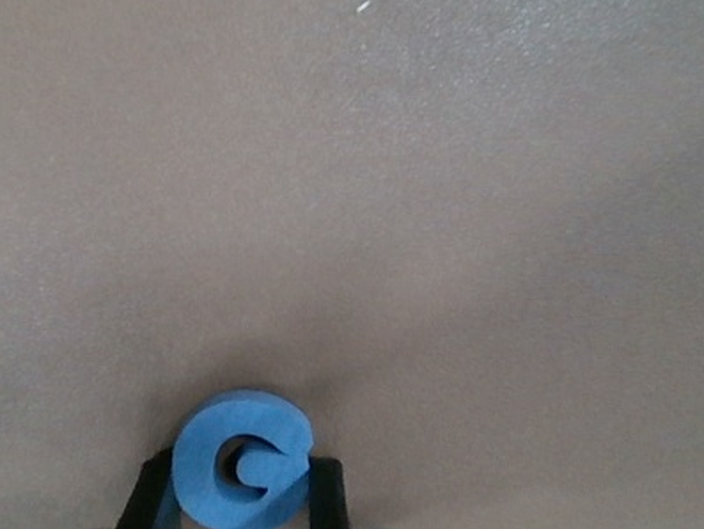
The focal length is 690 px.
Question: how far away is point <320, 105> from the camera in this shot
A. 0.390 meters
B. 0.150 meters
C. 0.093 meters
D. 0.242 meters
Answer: B. 0.150 meters

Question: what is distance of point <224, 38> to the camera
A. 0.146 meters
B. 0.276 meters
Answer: A. 0.146 meters

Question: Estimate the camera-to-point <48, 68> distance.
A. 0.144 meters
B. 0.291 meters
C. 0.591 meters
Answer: A. 0.144 meters

